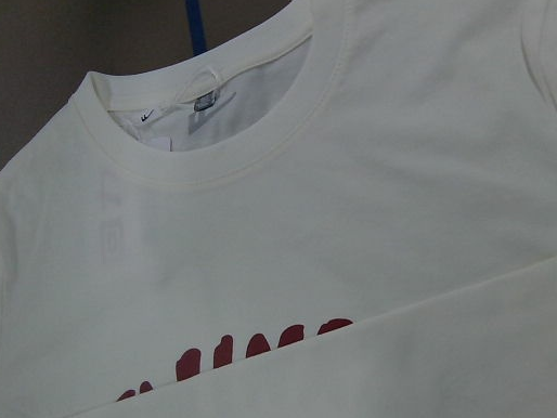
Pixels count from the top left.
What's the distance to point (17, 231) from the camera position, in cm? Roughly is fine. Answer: 37cm
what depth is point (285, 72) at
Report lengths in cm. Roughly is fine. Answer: 31cm
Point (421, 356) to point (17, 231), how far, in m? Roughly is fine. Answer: 0.29m
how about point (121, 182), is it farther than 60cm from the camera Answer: nope
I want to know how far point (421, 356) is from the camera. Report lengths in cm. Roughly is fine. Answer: 24cm
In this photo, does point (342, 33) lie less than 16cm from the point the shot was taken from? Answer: nope
